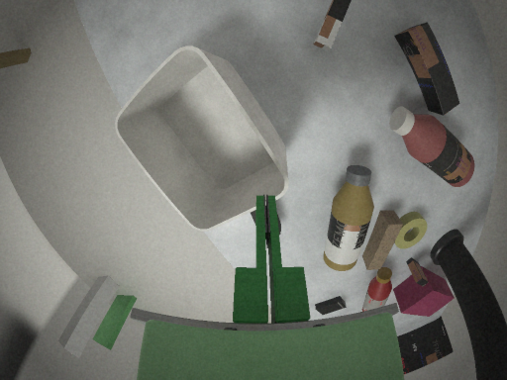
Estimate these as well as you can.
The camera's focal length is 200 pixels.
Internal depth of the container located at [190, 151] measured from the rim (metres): 0.084 m
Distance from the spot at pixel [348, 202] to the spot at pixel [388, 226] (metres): 0.089 m
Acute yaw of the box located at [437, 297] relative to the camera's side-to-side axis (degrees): 26 deg
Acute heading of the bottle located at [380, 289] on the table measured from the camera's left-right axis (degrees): 74 deg
